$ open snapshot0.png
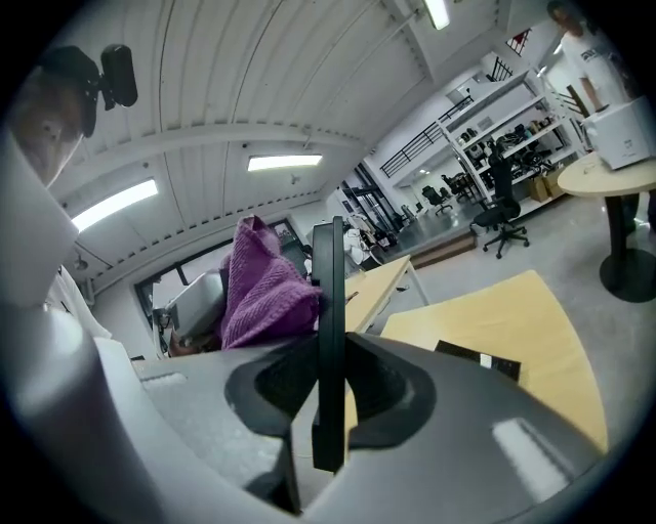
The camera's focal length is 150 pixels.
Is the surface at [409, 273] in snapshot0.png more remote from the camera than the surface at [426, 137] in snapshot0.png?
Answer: No.
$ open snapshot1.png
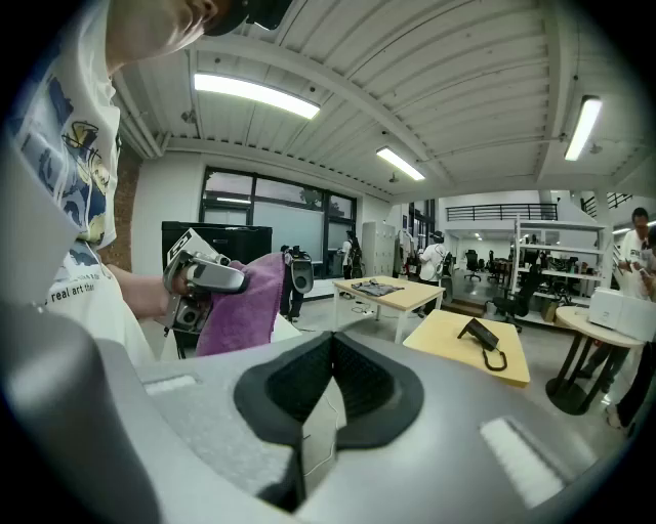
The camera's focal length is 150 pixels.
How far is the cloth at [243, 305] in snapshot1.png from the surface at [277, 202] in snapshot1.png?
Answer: Around 2.92 meters.
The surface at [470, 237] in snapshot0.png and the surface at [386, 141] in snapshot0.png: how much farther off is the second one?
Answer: Close to 3.86 meters.
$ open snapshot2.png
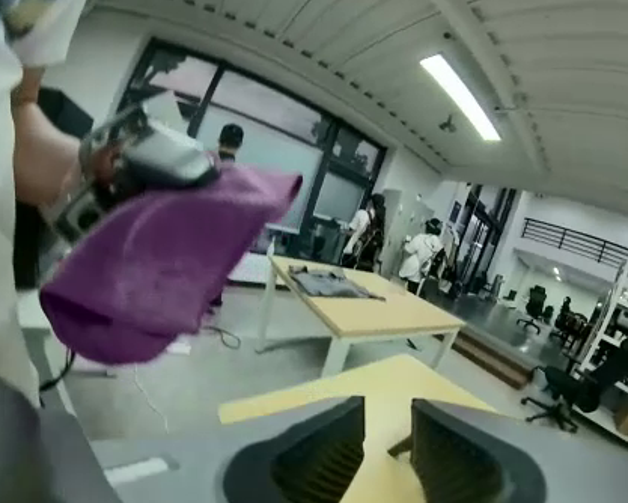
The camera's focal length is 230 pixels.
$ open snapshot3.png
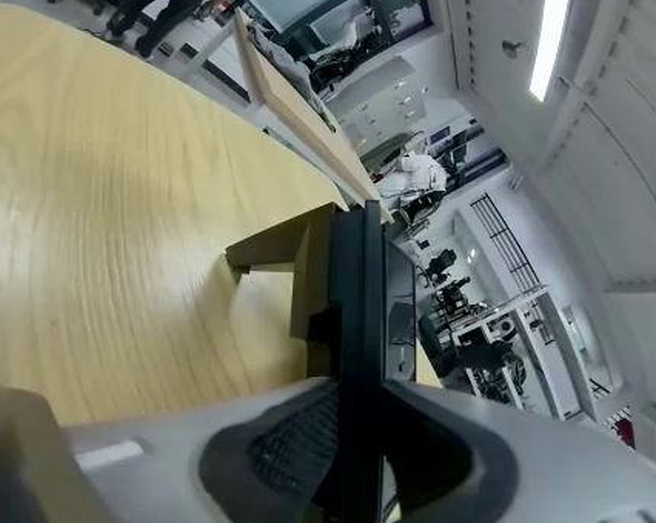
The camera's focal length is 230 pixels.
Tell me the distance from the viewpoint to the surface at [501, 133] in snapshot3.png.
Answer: The depth is 2.36 meters.
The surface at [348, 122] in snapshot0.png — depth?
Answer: Somewhere near 1.88 meters.
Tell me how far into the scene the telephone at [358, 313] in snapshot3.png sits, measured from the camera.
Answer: Maybe 0.09 meters.
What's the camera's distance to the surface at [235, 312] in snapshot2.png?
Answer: I'd estimate 2.06 meters.
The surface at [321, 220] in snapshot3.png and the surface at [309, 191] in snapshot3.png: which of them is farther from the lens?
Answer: The farther one is the surface at [309, 191] in snapshot3.png.
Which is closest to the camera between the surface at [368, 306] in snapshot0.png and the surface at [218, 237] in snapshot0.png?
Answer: The surface at [368, 306] in snapshot0.png, it seems.
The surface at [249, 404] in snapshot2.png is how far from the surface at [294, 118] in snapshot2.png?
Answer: Approximately 2.97 meters.
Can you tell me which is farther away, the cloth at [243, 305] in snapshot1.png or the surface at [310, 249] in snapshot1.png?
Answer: Probably the surface at [310, 249] in snapshot1.png.
